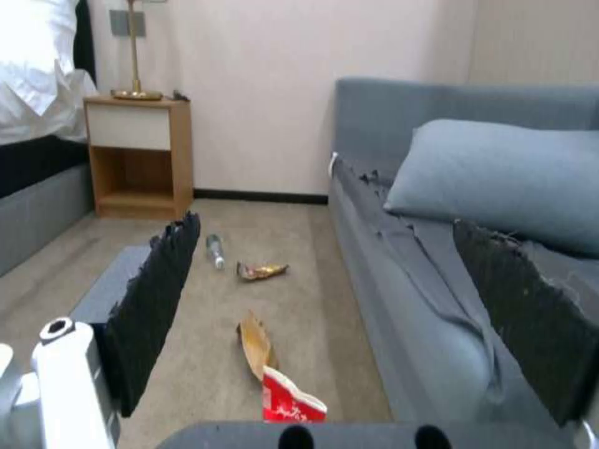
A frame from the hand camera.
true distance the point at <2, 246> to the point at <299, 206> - 132 cm
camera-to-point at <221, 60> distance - 169 cm
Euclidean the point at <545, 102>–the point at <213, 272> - 132 cm
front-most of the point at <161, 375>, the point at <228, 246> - The point at <161, 375>
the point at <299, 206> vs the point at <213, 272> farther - The point at <299, 206>
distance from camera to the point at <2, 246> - 104 cm
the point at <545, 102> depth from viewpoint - 109 cm
